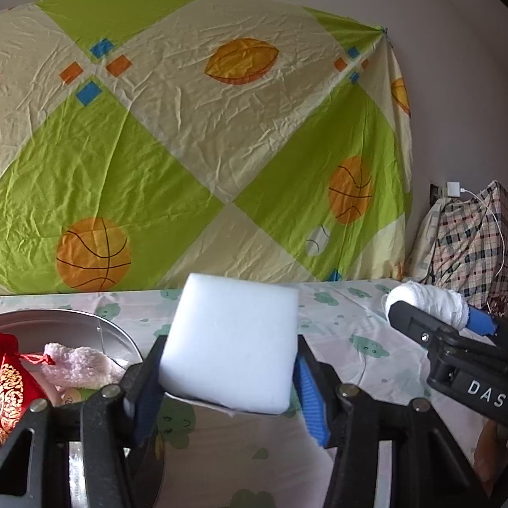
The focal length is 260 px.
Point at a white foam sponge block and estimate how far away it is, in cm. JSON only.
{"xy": [231, 345], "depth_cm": 10.0}
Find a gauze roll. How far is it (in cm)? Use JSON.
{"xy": [446, 306], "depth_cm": 13.6}
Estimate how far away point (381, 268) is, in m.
0.595
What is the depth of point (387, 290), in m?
0.527
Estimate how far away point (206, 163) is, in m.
0.413
